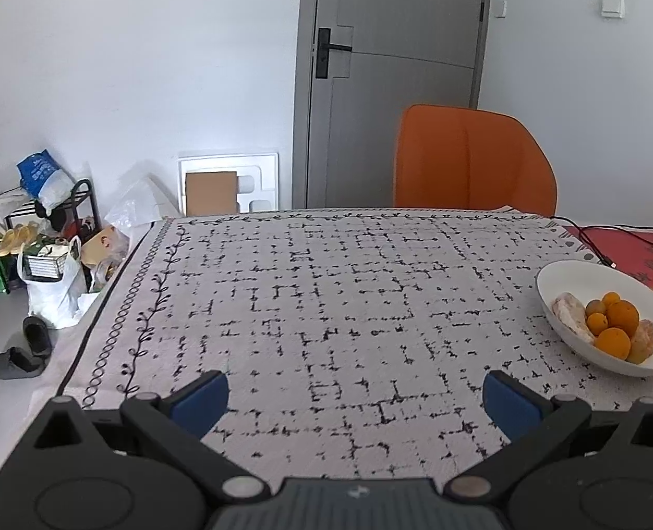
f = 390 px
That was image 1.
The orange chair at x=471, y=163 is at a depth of 35.6 inches.
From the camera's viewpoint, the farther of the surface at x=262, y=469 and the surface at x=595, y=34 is the surface at x=595, y=34.
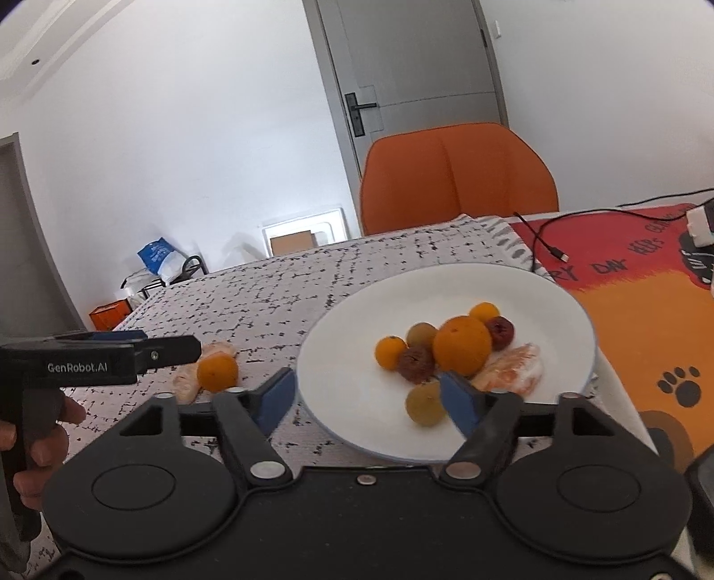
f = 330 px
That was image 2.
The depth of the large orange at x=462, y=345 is 8.2 inches.
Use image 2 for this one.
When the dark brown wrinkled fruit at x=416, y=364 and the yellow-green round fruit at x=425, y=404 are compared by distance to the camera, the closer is the yellow-green round fruit.
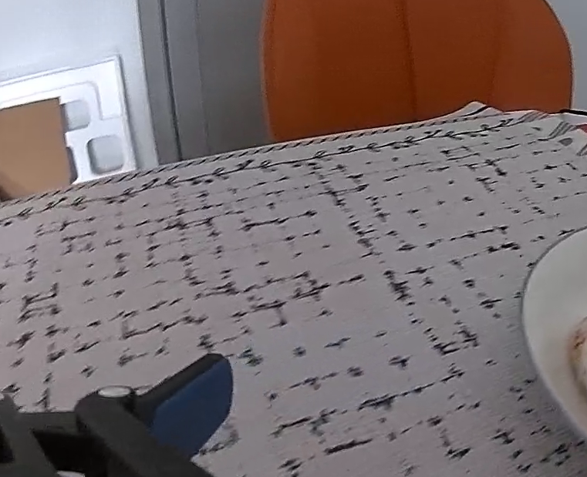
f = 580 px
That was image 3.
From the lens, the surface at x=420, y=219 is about 14.8 inches away.
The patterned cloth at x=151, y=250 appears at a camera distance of 14.6 inches.
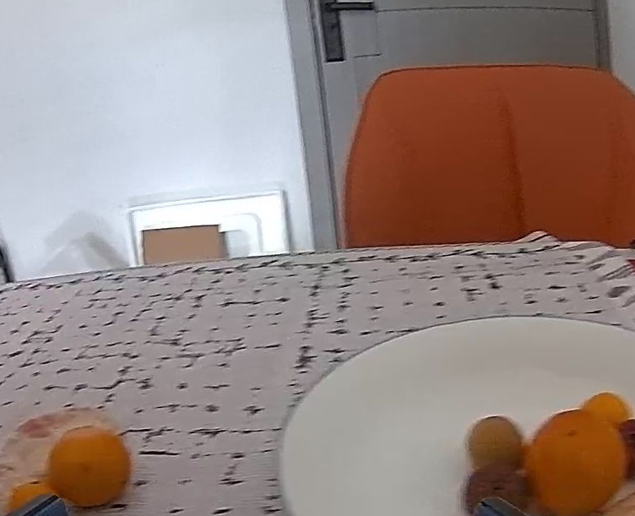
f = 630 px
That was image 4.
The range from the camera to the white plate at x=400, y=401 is 11.1 inches.
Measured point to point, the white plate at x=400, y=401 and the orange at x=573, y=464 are 3.7 inches apart.
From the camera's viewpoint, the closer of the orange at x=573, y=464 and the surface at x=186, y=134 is the orange at x=573, y=464.
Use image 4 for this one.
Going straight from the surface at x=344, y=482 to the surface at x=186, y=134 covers 64.9 inches.
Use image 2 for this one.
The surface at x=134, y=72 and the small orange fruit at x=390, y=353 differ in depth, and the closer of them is the small orange fruit at x=390, y=353.
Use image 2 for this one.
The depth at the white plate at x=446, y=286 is 11.6 inches.
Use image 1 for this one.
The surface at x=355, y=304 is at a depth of 15.3 inches.
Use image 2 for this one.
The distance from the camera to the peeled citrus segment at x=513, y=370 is 7.3 inches.
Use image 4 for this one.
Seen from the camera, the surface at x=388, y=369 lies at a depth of 11.5 inches.
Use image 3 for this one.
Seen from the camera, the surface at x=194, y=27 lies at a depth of 61.0 inches.
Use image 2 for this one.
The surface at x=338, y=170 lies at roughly 65.1 inches from the camera.
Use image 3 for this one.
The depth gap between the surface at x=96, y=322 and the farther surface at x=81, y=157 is 51.6 inches.
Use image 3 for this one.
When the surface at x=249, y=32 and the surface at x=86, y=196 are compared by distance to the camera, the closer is the surface at x=86, y=196.
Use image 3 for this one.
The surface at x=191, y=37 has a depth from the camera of 61.6 inches.
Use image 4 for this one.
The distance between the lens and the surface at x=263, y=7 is 64.7 inches.
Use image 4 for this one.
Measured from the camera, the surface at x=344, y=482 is 9.1 inches away.
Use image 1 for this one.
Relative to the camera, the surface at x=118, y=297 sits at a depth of 15.3 inches.
